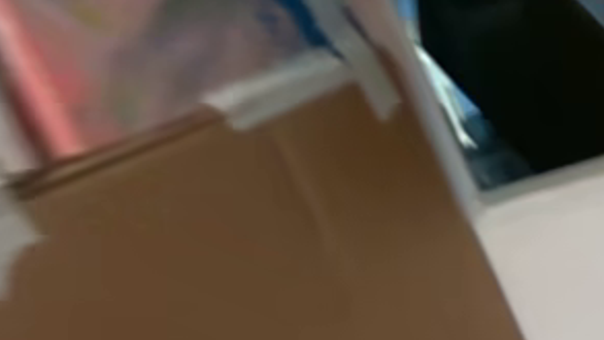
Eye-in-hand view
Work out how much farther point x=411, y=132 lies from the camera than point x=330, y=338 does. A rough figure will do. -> 149 mm
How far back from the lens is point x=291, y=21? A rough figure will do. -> 749 mm
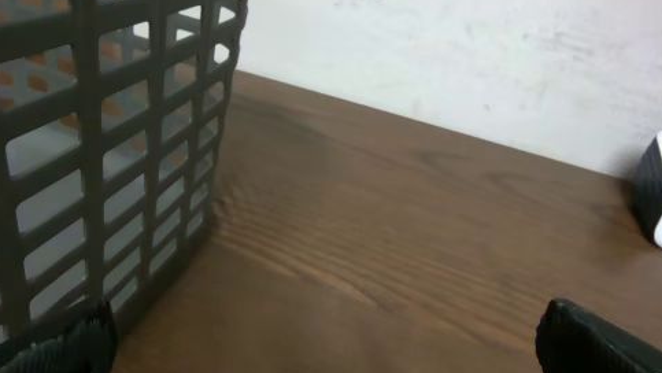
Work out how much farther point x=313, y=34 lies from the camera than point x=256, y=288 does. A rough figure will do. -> 274 mm
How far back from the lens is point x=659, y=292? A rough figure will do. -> 396 mm
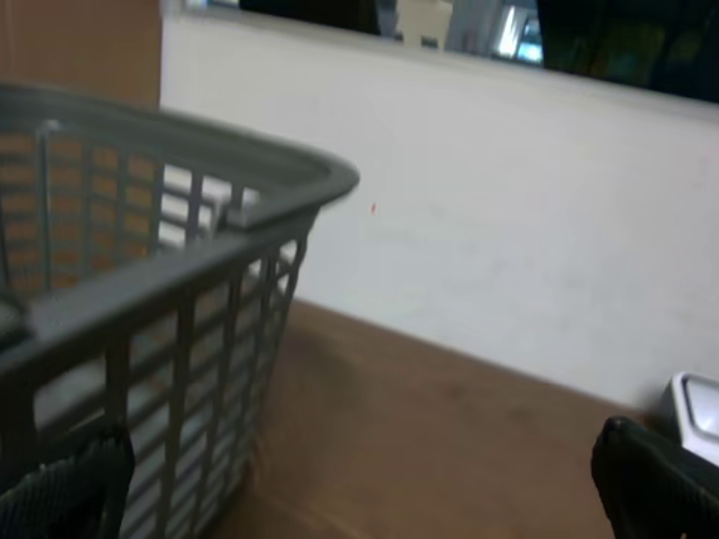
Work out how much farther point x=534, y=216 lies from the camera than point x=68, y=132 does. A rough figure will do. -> 223 mm
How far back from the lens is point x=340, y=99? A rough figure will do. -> 625 mm
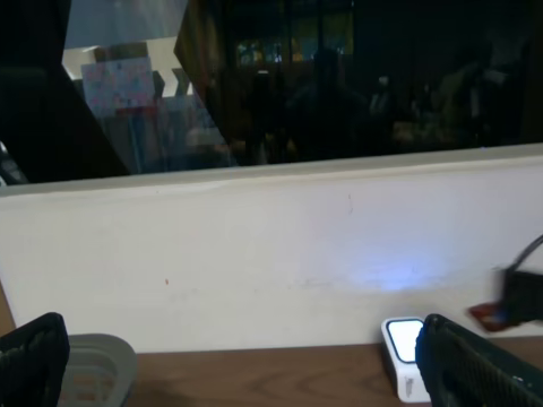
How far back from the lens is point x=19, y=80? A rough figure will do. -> 626 mm
